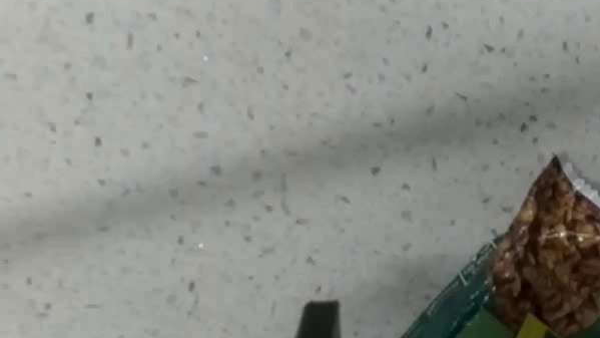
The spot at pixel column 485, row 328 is 2.3 cm above the work surface.
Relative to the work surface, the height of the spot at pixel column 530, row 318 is 2.3 cm.
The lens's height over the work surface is 19.9 cm.
